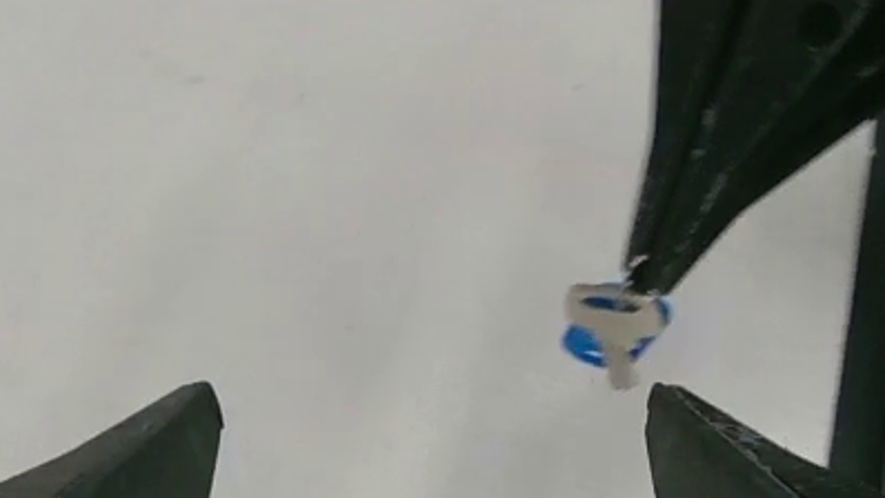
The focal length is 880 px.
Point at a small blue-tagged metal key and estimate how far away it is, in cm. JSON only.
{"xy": [614, 323], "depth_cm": 23.9}
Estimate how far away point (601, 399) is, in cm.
46.5
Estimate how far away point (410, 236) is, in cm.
50.7
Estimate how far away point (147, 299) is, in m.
0.490
